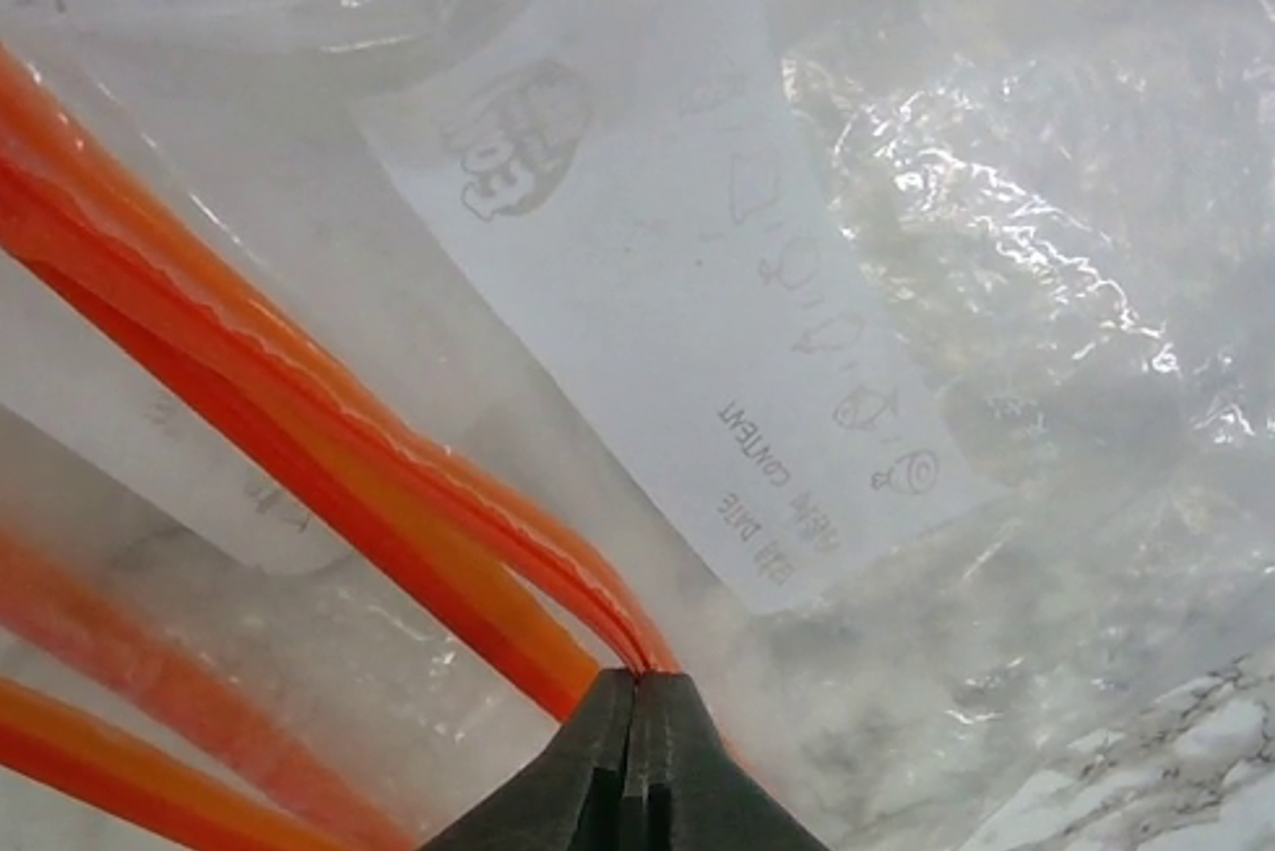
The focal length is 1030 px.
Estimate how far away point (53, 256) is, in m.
0.14
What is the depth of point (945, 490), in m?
0.23
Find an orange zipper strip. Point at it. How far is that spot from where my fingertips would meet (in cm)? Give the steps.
Where the fingertips would meet: at (639, 690), depth ≈ 14.9 cm
Orange zipper strip: at (14, 727), depth ≈ 15.3 cm
Forward = object depth − fingertip depth = 15.3 − 14.9 = 0.4 cm
Right of the fingertips ≈ -9.5 cm
Down from the fingertips ≈ 0.6 cm
Distance = √(forward² + right² + down²) = √(0.4² + (-9.5)² + 0.6²) = 9.5 cm
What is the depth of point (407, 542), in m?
0.17
